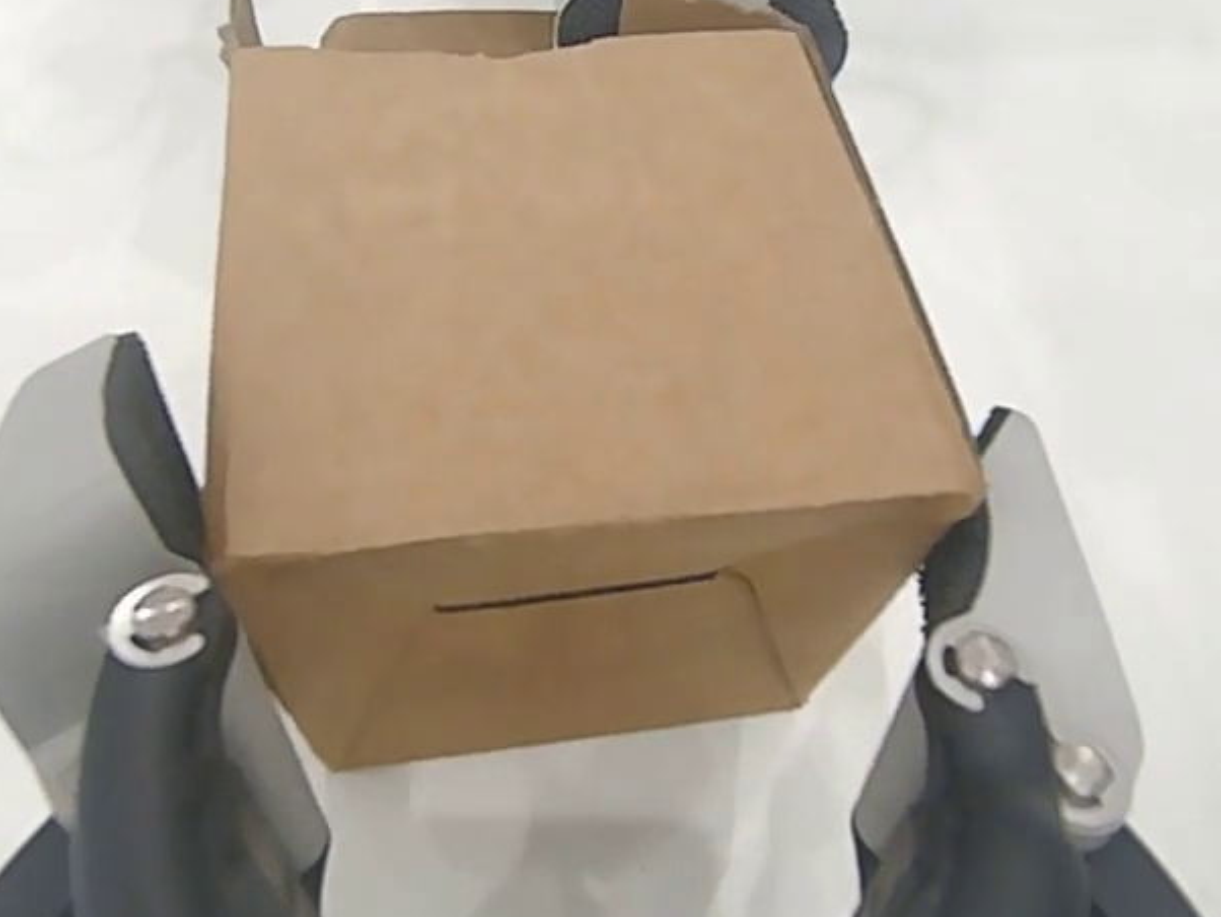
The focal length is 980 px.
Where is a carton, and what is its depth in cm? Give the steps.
Position in the image: (556, 329)
Edges: (211, 420), (934, 337)
Size in pixels = √((934 - 211)² + (420 - 337)²) = 728 px
True size ≈ 8.1 cm
Distance from the camera = focal length × true size / size in pixels = 980 × 8.1 / 728 = 10.9 cm
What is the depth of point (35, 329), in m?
0.203
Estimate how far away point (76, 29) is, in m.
0.258
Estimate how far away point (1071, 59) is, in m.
0.276
